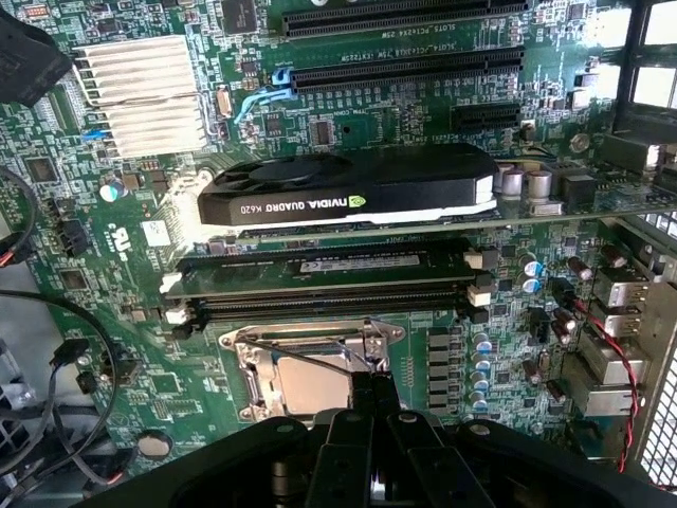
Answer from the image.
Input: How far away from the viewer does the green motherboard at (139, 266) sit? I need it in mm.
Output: 215 mm.
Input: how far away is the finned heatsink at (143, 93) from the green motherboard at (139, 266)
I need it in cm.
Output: 8.8 cm.
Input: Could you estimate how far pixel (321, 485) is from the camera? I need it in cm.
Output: 7.5 cm.
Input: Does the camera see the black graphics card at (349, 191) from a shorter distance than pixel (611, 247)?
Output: Yes.
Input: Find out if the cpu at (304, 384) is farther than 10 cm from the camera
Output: Yes.
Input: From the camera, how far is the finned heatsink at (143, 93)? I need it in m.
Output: 0.169 m.
